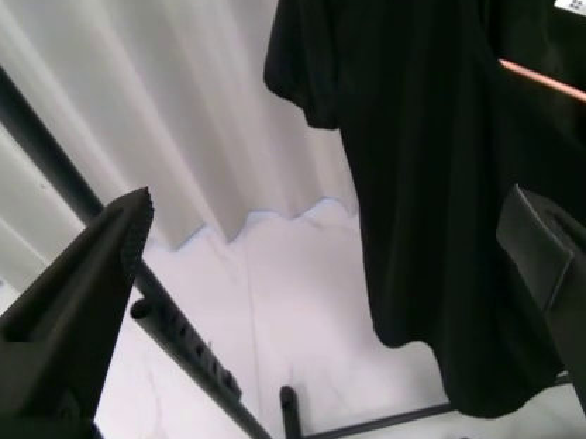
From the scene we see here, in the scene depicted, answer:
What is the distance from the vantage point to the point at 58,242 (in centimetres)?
137.8

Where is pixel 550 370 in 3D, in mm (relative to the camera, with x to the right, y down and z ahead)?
(268, 158, 479)

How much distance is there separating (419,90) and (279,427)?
93.1 cm

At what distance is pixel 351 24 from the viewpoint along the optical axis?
15.36 inches

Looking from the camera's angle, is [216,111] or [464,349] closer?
[464,349]

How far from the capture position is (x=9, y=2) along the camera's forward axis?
2.855ft

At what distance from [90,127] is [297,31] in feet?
2.69

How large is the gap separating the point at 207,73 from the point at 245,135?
0.681 ft

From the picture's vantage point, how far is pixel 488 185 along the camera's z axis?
37.3 cm

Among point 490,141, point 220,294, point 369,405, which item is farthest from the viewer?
point 220,294

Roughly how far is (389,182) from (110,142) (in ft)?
2.90

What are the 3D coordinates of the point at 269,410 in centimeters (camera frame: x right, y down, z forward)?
(-5.6, 46.0, 110.6)

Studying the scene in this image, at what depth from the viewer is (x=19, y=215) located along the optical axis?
4.172 ft

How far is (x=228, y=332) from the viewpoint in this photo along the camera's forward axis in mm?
1259

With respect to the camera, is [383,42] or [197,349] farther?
[197,349]

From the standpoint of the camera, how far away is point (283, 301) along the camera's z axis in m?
1.29

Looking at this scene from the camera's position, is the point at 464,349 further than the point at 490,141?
Yes

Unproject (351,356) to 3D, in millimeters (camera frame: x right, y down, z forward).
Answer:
(146, 343, 1149)

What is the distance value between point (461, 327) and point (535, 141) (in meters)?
0.25

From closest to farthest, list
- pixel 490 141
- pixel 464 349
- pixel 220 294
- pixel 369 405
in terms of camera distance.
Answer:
pixel 490 141, pixel 464 349, pixel 369 405, pixel 220 294

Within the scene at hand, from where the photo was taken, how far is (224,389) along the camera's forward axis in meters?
0.61

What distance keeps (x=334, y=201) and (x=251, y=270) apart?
1.127ft

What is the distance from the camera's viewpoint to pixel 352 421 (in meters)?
1.05
